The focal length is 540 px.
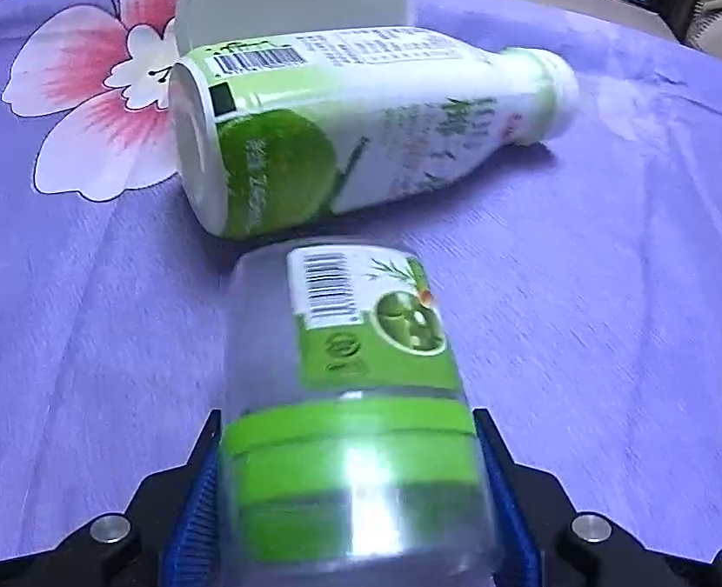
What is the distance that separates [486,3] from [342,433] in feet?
0.777

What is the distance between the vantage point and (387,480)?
7.7cm

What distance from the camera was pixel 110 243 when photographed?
0.500ft

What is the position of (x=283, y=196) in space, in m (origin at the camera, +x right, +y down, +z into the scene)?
(-0.019, -0.024, 0.131)

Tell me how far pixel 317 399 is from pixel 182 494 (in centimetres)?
2.8

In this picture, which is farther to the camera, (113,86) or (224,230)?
(113,86)

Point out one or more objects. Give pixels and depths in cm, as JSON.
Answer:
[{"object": "green lid", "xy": [352, 420], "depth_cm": 8.2}]

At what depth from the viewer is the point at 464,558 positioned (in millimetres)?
75

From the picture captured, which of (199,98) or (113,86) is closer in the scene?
(199,98)

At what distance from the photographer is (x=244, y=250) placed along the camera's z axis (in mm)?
156

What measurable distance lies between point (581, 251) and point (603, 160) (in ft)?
0.190

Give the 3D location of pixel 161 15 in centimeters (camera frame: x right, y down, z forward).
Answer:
(-9.3, -13.2, 21.6)

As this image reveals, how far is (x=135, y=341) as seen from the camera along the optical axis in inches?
5.31

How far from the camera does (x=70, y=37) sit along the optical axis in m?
0.208

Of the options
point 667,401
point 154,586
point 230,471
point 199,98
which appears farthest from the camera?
point 667,401

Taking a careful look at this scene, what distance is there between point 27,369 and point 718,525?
0.201 meters

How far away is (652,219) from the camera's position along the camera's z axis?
0.616 feet

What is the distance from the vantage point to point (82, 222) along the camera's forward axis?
15.6 centimetres
